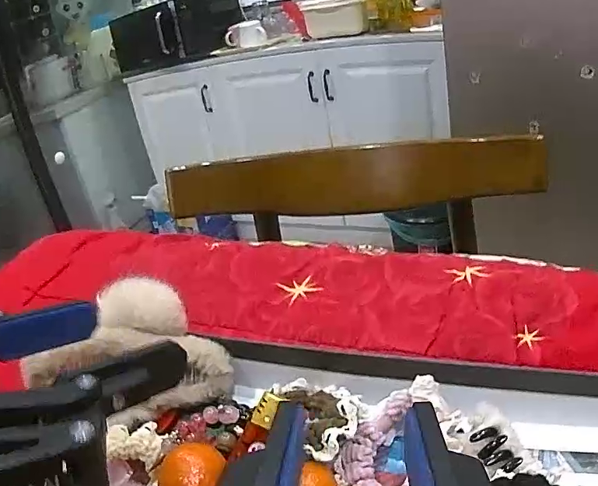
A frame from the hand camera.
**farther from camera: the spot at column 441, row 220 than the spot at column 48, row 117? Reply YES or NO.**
NO

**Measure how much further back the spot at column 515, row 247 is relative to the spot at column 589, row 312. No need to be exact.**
3 feet

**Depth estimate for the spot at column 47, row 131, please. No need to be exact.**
6 feet

